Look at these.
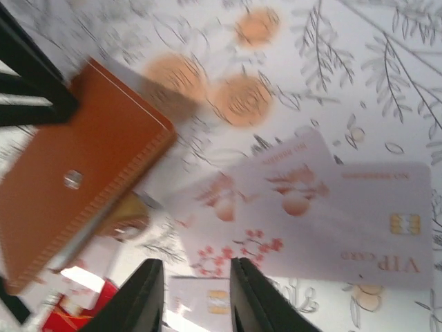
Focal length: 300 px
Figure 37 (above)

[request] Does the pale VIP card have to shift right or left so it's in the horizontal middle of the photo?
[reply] Left.
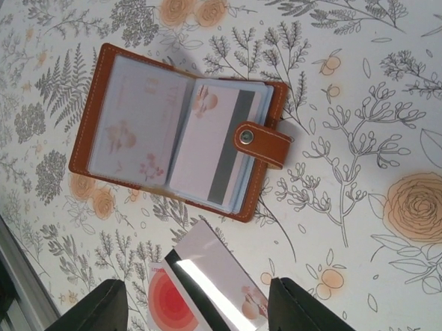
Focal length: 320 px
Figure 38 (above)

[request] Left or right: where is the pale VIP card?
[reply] Left.
